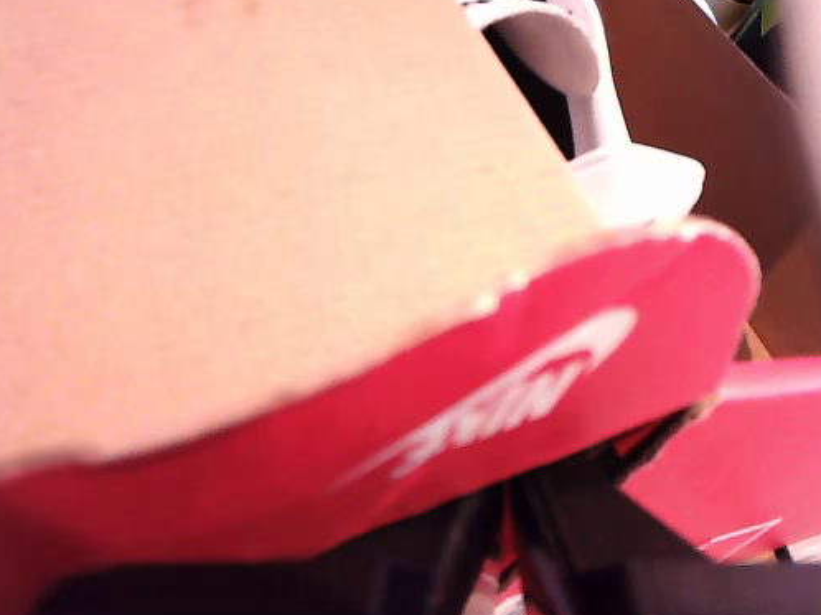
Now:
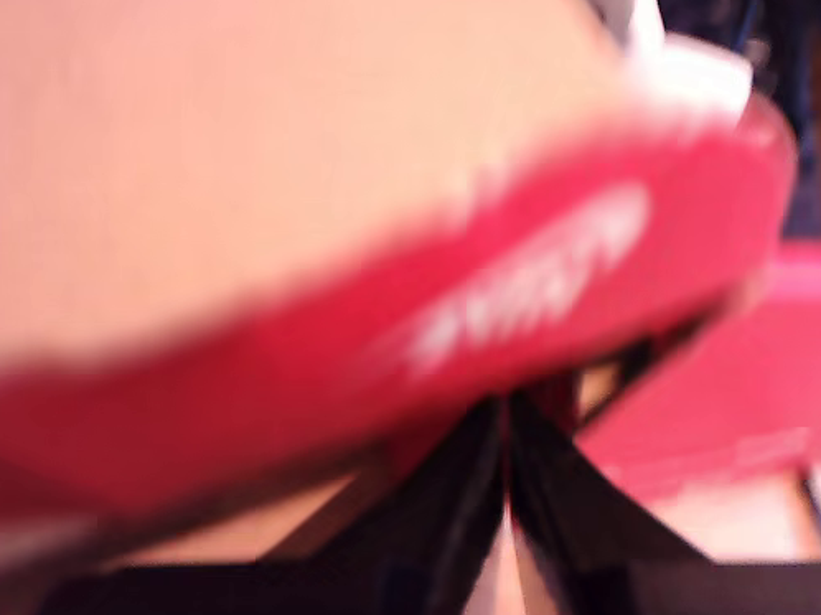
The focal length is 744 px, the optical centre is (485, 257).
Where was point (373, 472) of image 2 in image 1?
hidden
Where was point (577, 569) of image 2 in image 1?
on the gripper
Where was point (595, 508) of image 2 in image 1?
on the gripper
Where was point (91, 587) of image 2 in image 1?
on the gripper
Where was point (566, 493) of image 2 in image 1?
on the gripper
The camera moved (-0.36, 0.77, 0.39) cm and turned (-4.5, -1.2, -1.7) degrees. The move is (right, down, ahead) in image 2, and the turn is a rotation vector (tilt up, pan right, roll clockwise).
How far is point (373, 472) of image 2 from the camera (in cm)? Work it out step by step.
In image 1: hidden, so can't triangulate
Estimated depth ≈ 17.9 cm
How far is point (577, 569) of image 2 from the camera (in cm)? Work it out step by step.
In image 1: it moves with the camera, so can't triangulate
Estimated depth ≈ 7.5 cm
